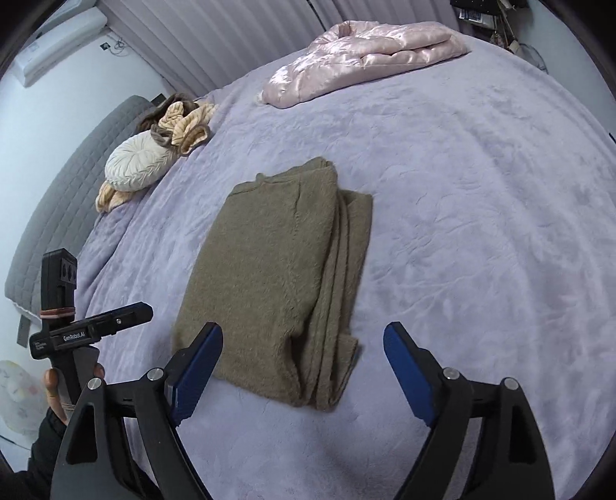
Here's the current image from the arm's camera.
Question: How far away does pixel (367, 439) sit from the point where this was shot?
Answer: The camera is 13.8 cm from pixel (367, 439).

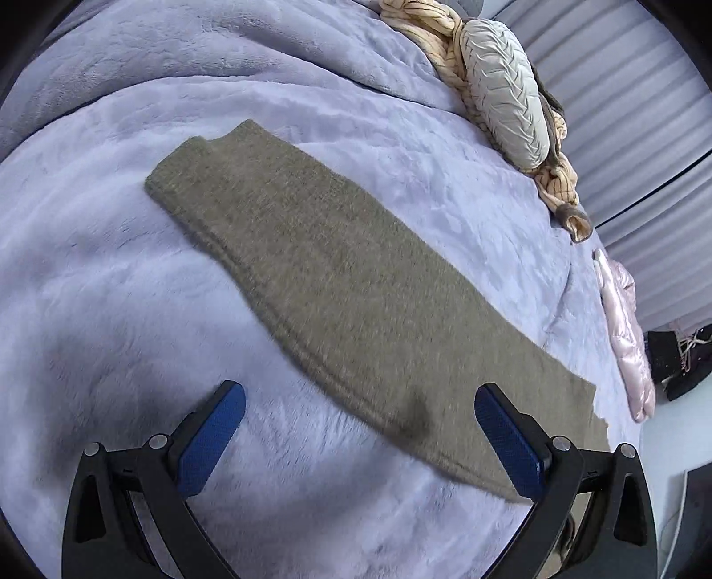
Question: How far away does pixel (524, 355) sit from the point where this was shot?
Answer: The camera is 18.2 cm from pixel (524, 355).

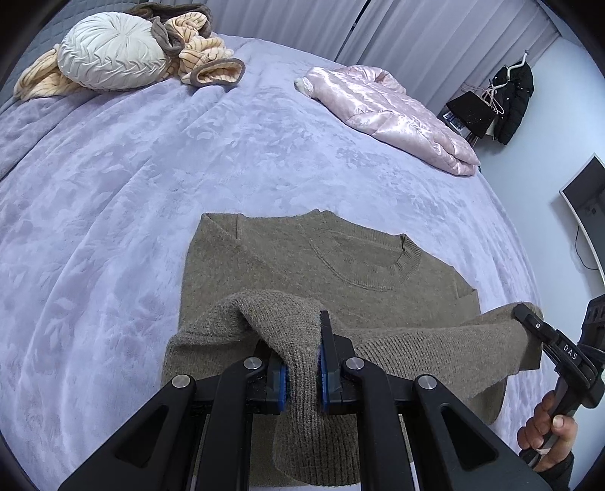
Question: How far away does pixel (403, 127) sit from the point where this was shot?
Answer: The camera is 48.8 cm from pixel (403, 127).

